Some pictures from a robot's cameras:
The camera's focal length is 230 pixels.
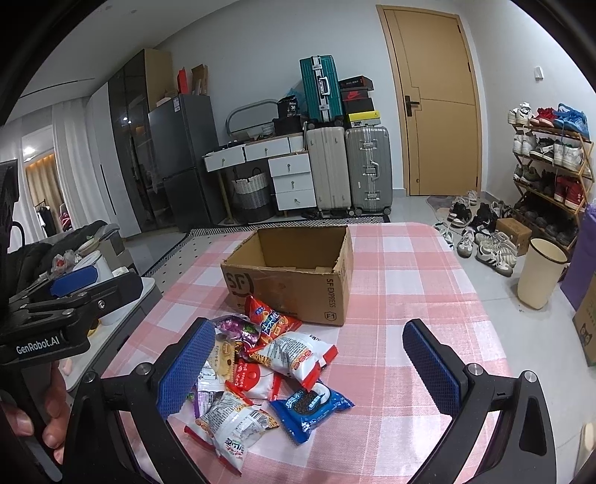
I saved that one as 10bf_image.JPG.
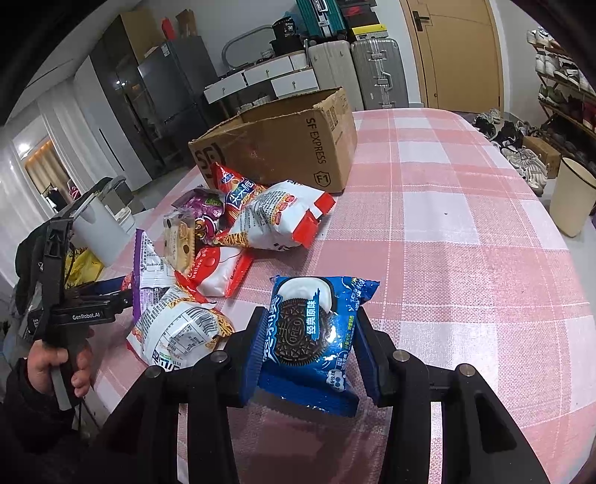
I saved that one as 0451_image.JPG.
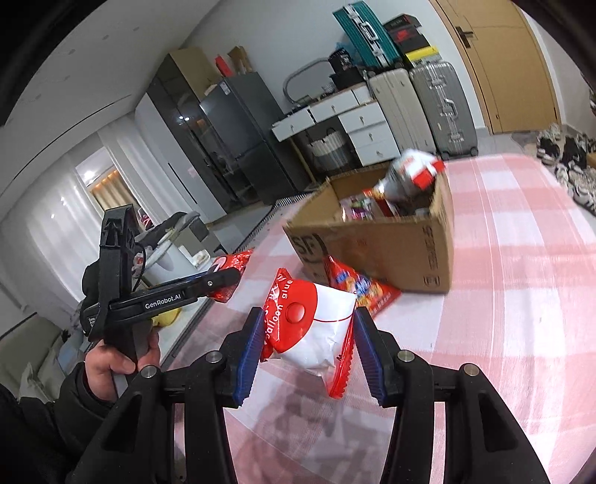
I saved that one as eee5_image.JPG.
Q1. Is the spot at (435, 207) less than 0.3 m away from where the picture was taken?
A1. Yes

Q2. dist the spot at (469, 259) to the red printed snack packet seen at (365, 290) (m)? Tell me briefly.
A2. It comes to 0.15 m.

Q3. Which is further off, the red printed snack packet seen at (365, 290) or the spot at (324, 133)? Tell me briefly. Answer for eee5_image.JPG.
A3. The spot at (324, 133) is deeper.

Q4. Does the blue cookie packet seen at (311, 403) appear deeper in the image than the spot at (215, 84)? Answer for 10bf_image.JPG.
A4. No

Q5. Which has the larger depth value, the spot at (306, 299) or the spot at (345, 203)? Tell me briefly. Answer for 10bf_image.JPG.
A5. Farther: the spot at (345, 203)

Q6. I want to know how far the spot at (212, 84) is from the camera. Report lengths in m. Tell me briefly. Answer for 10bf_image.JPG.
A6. Estimated at 1.84 m.

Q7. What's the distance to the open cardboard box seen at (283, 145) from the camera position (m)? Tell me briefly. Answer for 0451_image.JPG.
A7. About 0.23 m from the camera.

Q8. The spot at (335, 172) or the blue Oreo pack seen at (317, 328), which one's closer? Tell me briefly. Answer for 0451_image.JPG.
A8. Should be the blue Oreo pack seen at (317, 328).

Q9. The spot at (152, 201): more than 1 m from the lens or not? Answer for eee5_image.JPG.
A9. Yes

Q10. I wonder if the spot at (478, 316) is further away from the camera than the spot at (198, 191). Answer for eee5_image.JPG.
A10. No

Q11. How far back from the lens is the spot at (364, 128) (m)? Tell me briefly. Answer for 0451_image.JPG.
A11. Its depth is about 0.41 m.

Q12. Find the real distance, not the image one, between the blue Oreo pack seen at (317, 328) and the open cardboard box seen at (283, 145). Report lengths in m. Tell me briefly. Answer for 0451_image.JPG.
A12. Looks like 0.21 m.

